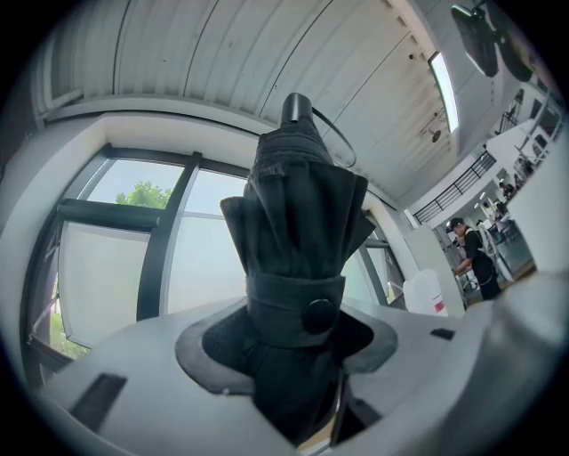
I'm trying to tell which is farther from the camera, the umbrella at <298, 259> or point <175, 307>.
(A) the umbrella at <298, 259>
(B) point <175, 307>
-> B
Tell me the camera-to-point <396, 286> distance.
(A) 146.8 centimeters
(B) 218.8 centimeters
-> A
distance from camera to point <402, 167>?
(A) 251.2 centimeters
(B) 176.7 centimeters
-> B
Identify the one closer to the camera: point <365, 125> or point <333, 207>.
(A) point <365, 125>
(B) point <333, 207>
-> B
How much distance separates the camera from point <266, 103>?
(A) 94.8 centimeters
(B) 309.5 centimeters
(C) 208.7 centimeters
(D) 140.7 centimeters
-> A
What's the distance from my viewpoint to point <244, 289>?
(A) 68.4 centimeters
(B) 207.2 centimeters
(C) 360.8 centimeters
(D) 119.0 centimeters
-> A
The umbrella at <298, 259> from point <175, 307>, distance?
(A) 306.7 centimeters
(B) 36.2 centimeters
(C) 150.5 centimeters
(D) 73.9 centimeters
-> D
